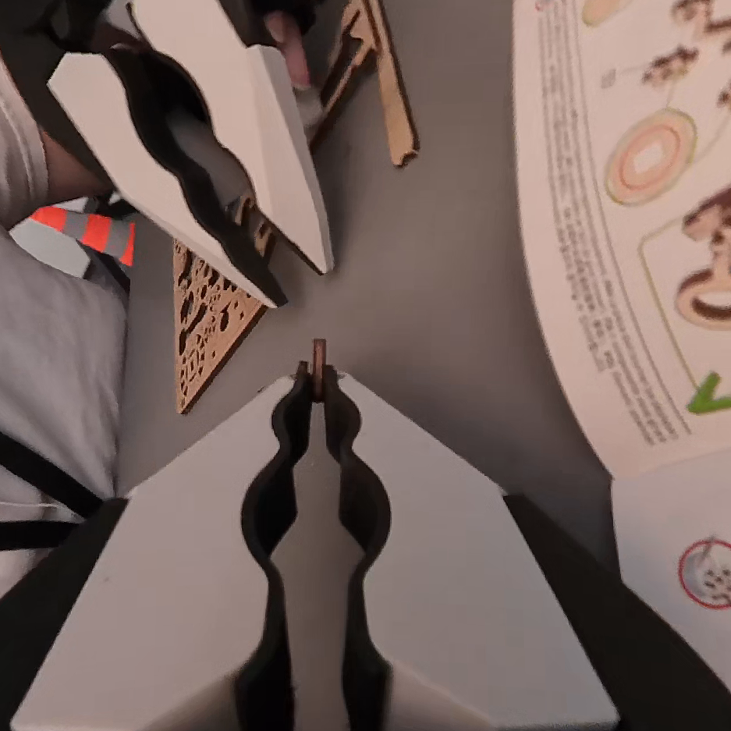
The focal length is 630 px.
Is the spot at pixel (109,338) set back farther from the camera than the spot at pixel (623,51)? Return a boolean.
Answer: true
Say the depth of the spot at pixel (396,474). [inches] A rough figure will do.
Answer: Its depth is about 4 inches.
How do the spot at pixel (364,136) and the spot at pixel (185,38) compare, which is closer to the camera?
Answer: The spot at pixel (185,38), I think.
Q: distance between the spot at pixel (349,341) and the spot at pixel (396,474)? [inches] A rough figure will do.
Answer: Straight line: 4 inches.
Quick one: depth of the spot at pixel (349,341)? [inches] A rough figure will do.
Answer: Maybe 8 inches.
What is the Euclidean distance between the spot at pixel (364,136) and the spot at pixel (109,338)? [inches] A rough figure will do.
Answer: ~11 inches
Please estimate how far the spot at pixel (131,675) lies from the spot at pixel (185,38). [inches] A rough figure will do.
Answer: Around 7 inches, point to point.
